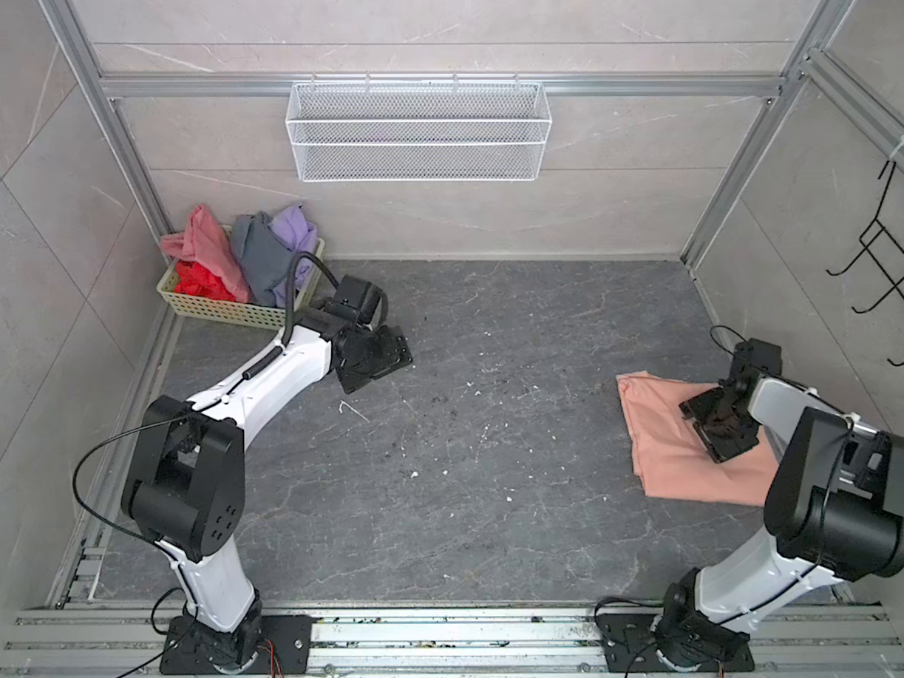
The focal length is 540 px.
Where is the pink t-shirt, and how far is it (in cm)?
(202, 242), 106.7 cm
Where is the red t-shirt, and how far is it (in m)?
(190, 278), 1.011 m
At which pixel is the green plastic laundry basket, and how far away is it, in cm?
(239, 312), 106.5 cm
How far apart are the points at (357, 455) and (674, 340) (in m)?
0.677
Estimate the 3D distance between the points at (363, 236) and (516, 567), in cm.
73.8
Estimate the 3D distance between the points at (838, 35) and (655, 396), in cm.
65.1
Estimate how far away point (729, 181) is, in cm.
108.8
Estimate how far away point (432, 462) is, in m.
0.924
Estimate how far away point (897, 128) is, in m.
0.728
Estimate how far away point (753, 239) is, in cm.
104.6
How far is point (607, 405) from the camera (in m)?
0.998
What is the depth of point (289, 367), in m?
0.583
